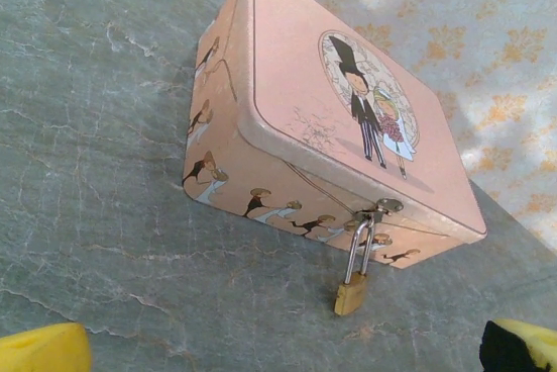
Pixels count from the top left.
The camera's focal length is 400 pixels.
Moving straight along its axis, the tool tip reaches the level of the pink tin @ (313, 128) after 16.2 centimeters.
The range from the camera to the tiny brass padlock is 29.0 centimeters.
The TCP, moving up or down in the tool frame to center on the pink tin, needs to go 0.4 centimeters up.
In the left-right direction, the tiny brass padlock is displaced from the claw by 5.0 centimeters right.
